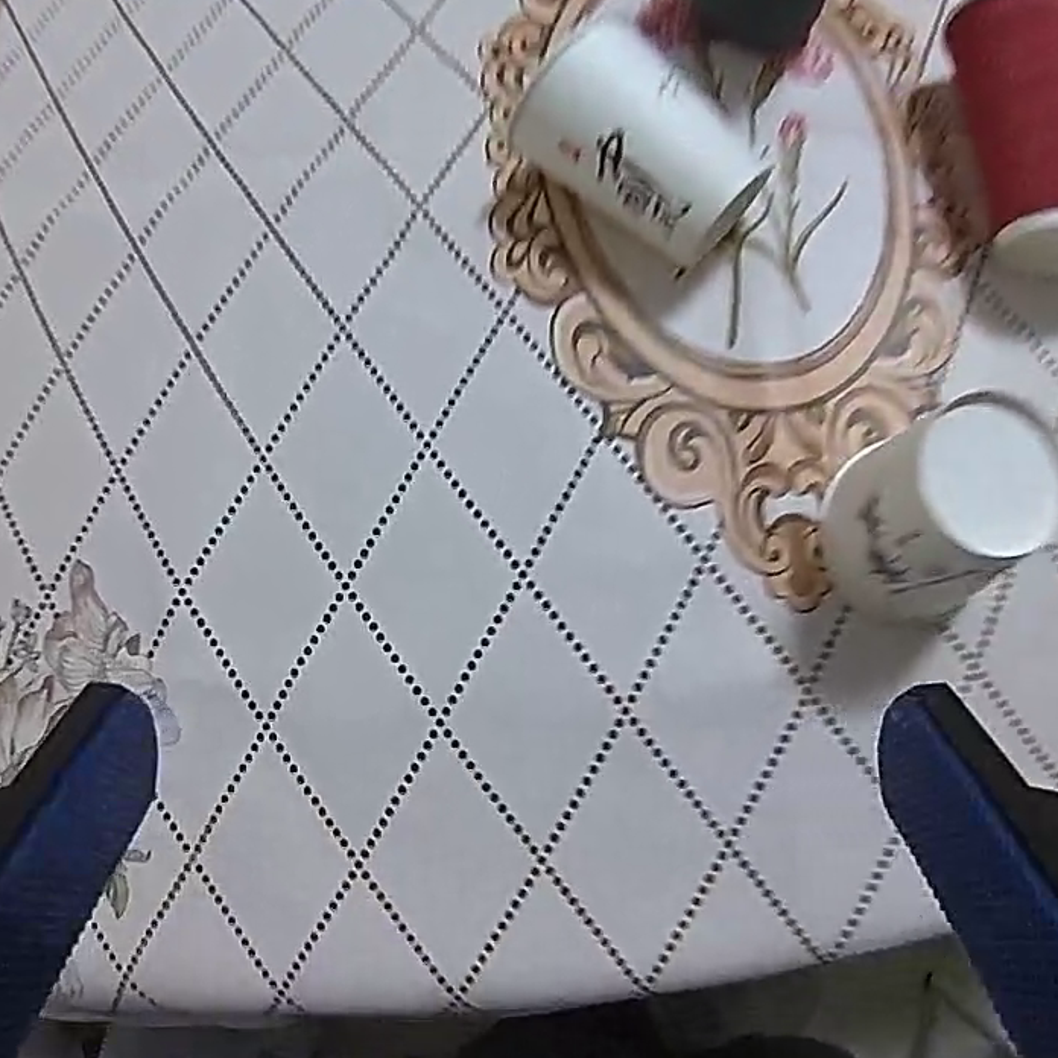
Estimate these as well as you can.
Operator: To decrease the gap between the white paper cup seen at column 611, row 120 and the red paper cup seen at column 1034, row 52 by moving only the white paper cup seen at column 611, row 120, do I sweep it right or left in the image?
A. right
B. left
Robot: A
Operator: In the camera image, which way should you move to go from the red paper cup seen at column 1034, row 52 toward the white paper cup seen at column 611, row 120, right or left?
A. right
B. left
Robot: B
